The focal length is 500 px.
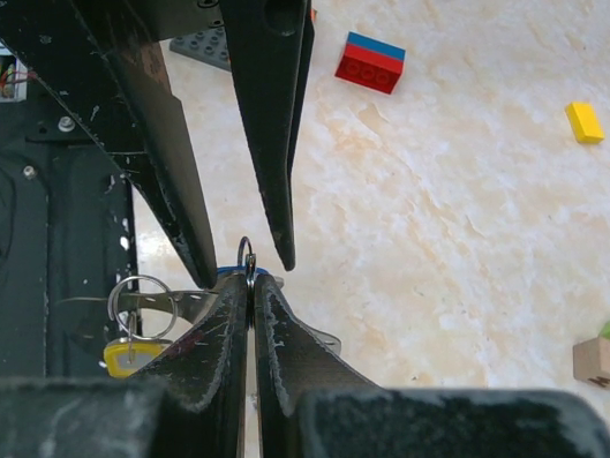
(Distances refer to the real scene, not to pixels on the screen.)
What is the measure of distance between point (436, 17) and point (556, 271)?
34.1 centimetres

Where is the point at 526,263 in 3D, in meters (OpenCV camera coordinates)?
(0.203, 0.032, 0.476)

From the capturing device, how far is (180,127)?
0.15m

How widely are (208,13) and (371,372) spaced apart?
12.23 inches

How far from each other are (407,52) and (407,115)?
99mm

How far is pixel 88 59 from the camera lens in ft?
0.31

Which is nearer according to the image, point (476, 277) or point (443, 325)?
point (443, 325)

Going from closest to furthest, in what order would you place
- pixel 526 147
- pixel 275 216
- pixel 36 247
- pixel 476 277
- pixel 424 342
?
pixel 275 216 < pixel 36 247 < pixel 424 342 < pixel 476 277 < pixel 526 147

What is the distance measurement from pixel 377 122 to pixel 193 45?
203 millimetres

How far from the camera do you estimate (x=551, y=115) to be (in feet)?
1.92

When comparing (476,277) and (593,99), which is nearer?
(476,277)

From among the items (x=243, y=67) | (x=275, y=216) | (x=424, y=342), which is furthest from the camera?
(x=424, y=342)

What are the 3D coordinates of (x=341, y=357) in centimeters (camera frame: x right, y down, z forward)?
(2.7, 9.8, 38.9)

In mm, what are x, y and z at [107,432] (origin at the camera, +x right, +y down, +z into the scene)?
(-13, 13, 31)

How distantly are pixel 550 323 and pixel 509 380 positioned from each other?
0.07 meters

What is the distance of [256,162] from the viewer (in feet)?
0.40

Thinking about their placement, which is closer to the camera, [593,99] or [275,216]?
[275,216]

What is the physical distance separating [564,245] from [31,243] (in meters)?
0.47

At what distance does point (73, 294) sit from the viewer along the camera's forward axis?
35.6cm

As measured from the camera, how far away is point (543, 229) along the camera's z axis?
1.646ft

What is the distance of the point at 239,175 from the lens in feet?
1.45

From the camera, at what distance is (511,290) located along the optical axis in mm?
458

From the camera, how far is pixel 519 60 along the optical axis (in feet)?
2.04
